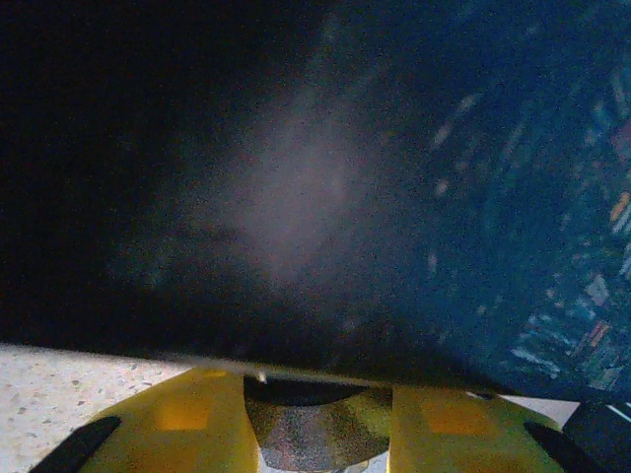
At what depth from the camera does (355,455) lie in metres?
0.08

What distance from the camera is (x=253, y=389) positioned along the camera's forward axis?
75 millimetres

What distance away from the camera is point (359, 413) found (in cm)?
7.7

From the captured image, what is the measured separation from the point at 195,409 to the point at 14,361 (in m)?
0.06

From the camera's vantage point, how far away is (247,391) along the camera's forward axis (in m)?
0.07

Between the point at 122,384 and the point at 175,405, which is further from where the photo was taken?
the point at 122,384

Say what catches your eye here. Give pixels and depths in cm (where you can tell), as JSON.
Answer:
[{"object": "box", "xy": [296, 197]}, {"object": "padlock", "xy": [315, 434], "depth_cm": 7.7}]

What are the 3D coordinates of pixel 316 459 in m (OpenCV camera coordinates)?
(0.000, 0.047, 0.080)

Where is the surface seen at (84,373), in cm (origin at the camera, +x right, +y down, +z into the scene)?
(-6.7, 4.0, 11.0)

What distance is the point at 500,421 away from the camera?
0.06m

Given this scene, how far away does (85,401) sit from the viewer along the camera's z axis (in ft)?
0.37

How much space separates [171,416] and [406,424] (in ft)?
0.13

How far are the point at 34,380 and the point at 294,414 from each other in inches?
3.05

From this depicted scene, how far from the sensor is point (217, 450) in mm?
54

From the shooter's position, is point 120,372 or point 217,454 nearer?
point 217,454

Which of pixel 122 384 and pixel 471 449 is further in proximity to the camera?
pixel 122 384

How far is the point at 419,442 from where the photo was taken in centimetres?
5.6
